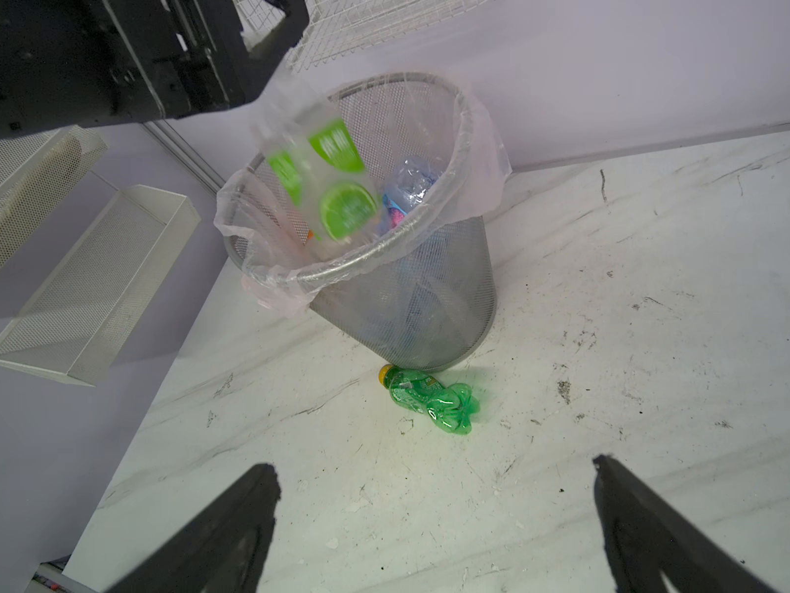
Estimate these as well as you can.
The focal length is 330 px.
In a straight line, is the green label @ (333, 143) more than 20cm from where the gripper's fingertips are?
yes
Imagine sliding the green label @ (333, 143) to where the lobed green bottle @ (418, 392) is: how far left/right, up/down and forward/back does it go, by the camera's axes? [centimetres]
right 6.7cm, down 23.8cm and forward 14.0cm
